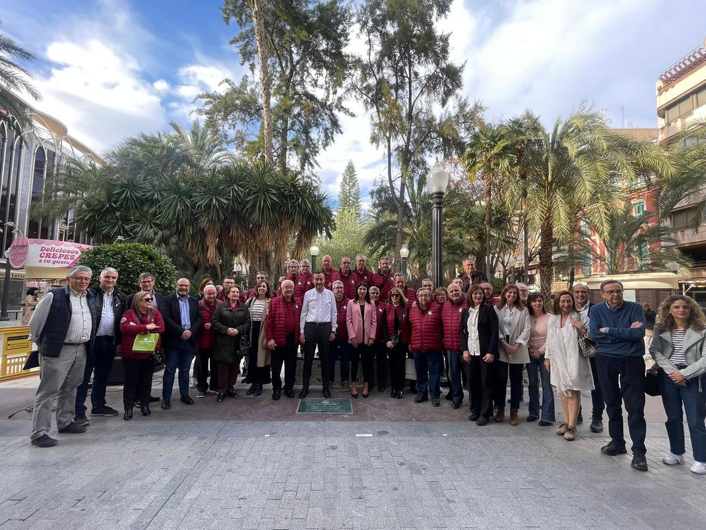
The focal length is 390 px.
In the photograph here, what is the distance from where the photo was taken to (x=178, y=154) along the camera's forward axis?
2367cm

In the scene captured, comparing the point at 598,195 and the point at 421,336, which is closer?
the point at 421,336

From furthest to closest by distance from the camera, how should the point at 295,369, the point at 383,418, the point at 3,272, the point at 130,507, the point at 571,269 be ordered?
1. the point at 3,272
2. the point at 571,269
3. the point at 295,369
4. the point at 383,418
5. the point at 130,507

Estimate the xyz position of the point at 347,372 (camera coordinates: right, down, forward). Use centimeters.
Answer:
(-10, 192, 690)

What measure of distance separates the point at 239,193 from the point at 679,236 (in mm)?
28942

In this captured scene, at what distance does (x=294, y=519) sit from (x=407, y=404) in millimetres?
3380

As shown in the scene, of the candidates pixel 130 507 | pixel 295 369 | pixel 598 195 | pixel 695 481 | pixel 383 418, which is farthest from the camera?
pixel 598 195

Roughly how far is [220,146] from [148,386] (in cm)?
2127

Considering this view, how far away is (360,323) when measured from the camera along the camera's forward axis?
6297mm

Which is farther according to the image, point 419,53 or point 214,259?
point 419,53

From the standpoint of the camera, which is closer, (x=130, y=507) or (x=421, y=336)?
(x=130, y=507)

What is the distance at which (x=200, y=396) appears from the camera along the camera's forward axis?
6300mm

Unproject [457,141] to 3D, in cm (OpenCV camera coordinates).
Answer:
(643, -759, 2419)

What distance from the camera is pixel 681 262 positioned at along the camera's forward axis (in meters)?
20.7

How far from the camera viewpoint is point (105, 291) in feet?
17.2

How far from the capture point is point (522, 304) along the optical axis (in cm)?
547

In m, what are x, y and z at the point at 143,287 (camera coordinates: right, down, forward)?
(-2.93, 0.31, 5.40)

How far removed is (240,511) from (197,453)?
4.39 ft

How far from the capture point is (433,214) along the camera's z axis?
25.2ft

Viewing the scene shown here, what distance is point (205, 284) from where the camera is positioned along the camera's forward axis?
6.65m

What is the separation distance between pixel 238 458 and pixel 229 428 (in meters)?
0.95

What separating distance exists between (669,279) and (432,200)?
15.1 m

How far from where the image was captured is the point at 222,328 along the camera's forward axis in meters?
5.90
